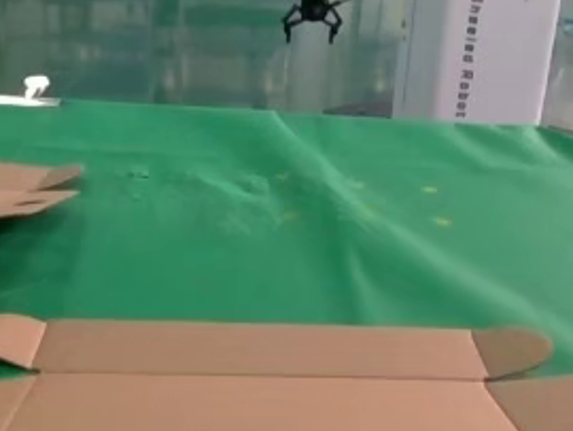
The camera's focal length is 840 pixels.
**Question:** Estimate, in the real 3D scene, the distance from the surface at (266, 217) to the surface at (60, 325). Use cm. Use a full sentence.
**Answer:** The vector from the surface at (266, 217) to the surface at (60, 325) has a length of 18.6 cm.

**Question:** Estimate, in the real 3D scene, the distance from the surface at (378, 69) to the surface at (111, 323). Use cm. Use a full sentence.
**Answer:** The vector from the surface at (378, 69) to the surface at (111, 323) has a length of 309.9 cm.

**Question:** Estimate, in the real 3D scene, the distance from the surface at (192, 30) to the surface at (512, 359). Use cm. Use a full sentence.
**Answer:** The vector from the surface at (192, 30) to the surface at (512, 359) has a length of 354.6 cm.

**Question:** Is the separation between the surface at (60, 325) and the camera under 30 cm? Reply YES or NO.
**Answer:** NO

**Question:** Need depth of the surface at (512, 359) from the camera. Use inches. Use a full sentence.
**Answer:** Seen from the camera, the surface at (512, 359) lies at a depth of 17.4 in.

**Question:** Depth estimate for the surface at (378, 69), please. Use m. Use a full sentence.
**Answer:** The camera is separated from the surface at (378, 69) by 3.452 m.

